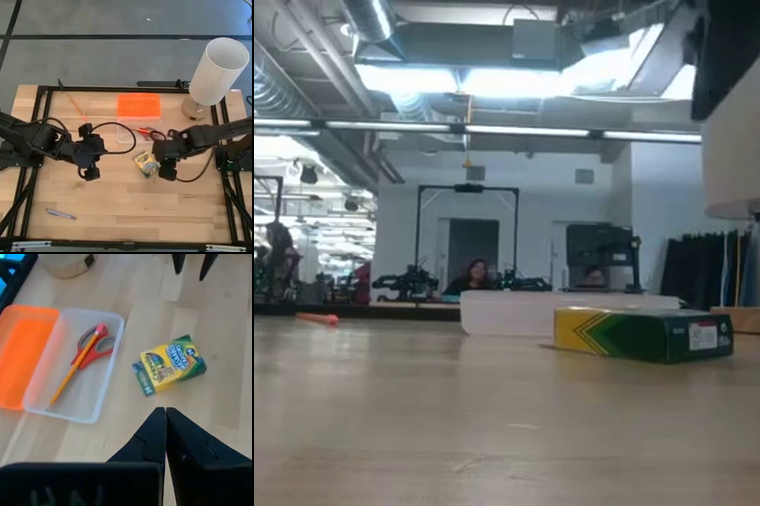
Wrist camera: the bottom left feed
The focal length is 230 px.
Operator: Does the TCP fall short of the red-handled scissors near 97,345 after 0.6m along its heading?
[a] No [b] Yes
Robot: a
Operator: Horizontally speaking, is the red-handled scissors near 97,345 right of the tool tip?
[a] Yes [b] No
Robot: b
